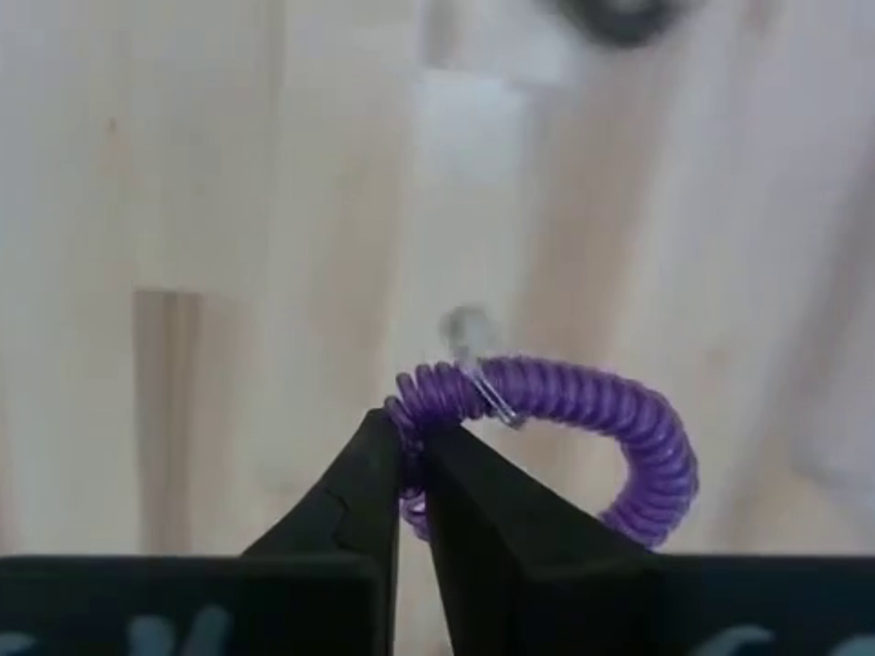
> Give the distance from the end effector fingertips to the purple coiled spring keychain. Report lengths in m. A rough figure will do.
0.02 m
